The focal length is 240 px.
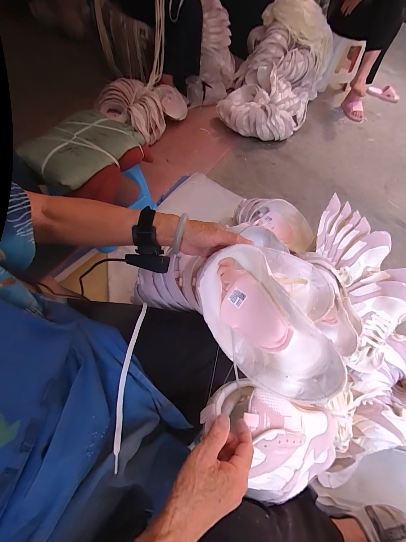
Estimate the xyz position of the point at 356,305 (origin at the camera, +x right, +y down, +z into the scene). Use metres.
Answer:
(0.366, 0.081, 0.576)

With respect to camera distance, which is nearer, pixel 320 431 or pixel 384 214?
pixel 320 431

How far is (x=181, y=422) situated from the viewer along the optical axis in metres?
0.46

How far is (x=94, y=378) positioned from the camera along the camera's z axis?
339 mm

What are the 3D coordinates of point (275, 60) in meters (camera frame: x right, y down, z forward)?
(0.411, -1.196, 1.374)

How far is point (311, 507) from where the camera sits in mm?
549

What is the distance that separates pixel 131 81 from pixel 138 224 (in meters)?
1.51

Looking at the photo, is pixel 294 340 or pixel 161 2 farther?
pixel 161 2

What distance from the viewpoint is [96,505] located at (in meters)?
0.29

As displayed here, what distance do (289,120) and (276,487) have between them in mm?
1587

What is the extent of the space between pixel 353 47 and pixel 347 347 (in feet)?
6.88

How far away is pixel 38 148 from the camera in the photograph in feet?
2.26

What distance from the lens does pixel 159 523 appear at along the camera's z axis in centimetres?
22.6

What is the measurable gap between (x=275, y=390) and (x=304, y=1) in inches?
74.52

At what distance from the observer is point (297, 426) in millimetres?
376

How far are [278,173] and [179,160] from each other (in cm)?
52.8

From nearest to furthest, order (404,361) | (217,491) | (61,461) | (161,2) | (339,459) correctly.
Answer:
(217,491) → (61,461) → (339,459) → (404,361) → (161,2)

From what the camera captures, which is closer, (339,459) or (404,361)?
(339,459)

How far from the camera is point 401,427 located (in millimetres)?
575

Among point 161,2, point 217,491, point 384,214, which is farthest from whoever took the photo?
point 161,2

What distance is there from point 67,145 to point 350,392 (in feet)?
3.41

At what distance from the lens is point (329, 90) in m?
1.77

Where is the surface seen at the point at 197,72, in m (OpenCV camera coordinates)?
(-0.035, -1.240, 1.508)
